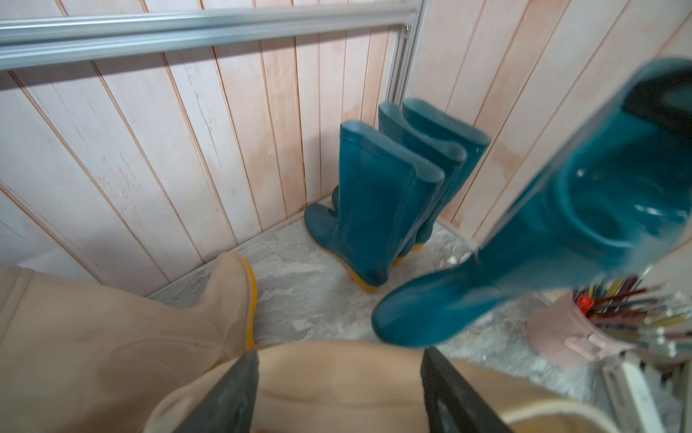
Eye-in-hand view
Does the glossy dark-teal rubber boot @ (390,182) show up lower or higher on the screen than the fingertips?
higher
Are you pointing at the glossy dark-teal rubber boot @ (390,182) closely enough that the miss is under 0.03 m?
nope
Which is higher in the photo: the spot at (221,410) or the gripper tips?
the gripper tips
